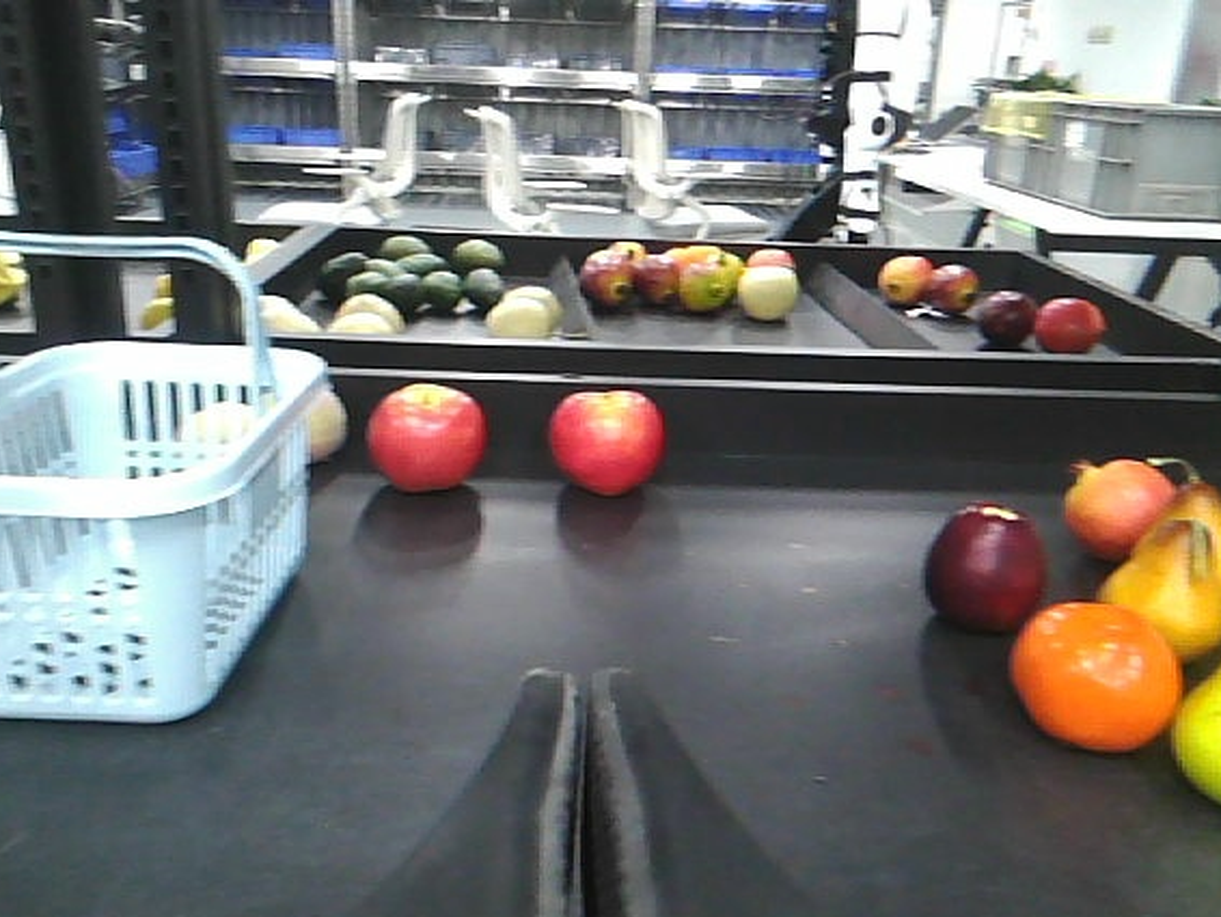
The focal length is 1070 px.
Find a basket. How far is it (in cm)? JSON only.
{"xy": [100, 549], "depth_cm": 53.5}
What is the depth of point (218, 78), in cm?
99.8
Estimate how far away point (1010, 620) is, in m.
0.698
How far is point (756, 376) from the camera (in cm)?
111.9
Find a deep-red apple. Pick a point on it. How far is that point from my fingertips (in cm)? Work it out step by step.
Where the fingertips would meet: at (584, 754), depth: about 12.0 cm
Deep-red apple: at (602, 432), depth: about 89.4 cm
Forward = object depth - fingertip depth = 89.4 - 12.0 = 77.4 cm
Right of the fingertips: about 1.6 cm
Down from the fingertips: about -7.7 cm
Straight-line distance = sqrt(forward^2 + right^2 + down^2) = sqrt(77.4^2 + 1.6^2 + (-7.7)^2) = 77.8 cm
